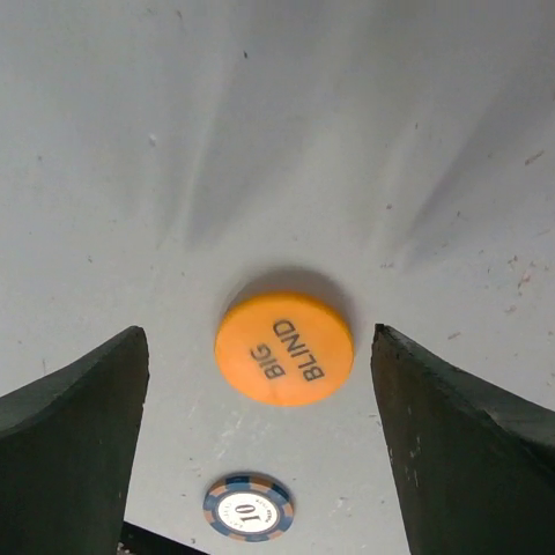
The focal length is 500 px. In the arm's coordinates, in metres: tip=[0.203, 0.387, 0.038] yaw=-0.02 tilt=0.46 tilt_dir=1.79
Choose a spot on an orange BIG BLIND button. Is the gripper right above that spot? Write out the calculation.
Orange BIG BLIND button: pixel (286, 349)
Spot straight below the gripper: (265, 310)
Error right in the image ≈ 0.007 m
Error up in the image ≈ -0.014 m
Image right, in the arm's axes = (cos(yaw), sin(yaw)) = (cos(-0.02), sin(-0.02)) = (1.000, -0.020)
Image up, in the arm's axes = (-sin(yaw), cos(yaw)) = (0.020, 1.000)
Move = error right · image right + error up · image up = 0.007 · (1.000, -0.020) + (-0.014) · (0.020, 1.000) = (0.007, -0.014) m
New position = tip + move = (0.203, 0.387) + (0.007, -0.014) = (0.210, 0.373) m
Length of the move = √(0.007² + (-0.014)²) = 0.016 m
Lined up (within 0.02 m)? 0.016 < 0.02, so yes
